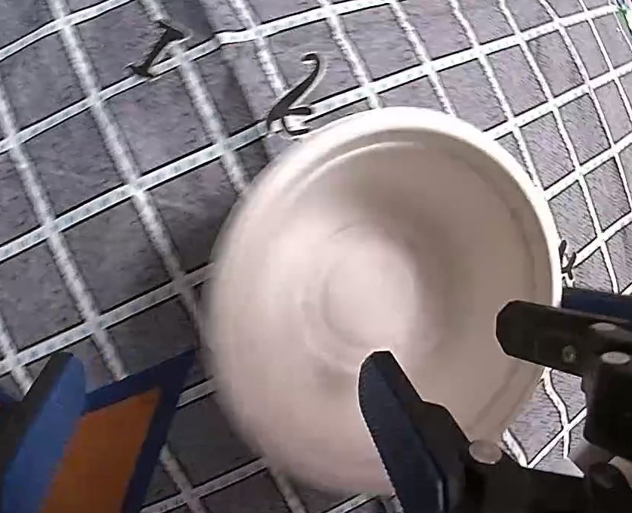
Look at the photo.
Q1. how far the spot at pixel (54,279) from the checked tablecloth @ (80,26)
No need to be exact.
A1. Somewhere around 5 inches.

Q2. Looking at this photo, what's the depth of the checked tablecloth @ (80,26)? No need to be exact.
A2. It's roughly 8 inches from the lens.

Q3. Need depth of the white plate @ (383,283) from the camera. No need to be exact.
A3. It's roughly 9 inches from the lens.

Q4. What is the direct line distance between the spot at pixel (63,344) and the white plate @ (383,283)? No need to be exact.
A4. Somewhere around 6 inches.

